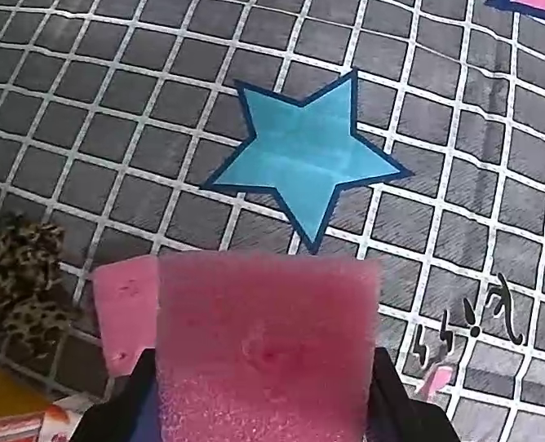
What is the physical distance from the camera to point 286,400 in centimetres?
9.9

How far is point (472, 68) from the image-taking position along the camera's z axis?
1.158 feet

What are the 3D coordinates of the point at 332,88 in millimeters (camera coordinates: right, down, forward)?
(44, -96, 355)

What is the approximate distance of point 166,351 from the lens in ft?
0.34

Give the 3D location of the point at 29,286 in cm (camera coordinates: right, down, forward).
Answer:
(-15.1, 4.0, 28.5)

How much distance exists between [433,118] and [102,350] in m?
0.28

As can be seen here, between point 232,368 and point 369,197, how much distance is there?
24.7 cm

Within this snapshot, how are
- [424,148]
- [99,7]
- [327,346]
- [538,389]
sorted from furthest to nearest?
[99,7] > [424,148] > [538,389] > [327,346]

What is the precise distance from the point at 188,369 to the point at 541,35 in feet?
1.32

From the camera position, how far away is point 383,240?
32.4cm

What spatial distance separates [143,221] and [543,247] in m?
0.28

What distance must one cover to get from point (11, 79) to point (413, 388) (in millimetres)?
386

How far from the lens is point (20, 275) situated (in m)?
0.29

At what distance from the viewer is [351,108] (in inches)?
13.81

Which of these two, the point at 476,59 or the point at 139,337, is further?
the point at 476,59

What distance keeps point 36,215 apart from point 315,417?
0.30 metres

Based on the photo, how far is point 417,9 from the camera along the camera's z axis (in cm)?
36.9

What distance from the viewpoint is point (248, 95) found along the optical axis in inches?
14.02

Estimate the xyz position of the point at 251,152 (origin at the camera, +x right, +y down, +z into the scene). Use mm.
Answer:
(-14, -47, 343)

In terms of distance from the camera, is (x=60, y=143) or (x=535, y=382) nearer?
(x=535, y=382)

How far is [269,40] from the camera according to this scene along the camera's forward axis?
1.197 feet

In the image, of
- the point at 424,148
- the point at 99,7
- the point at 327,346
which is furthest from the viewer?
the point at 99,7

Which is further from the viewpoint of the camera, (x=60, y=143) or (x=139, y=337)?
(x=60, y=143)
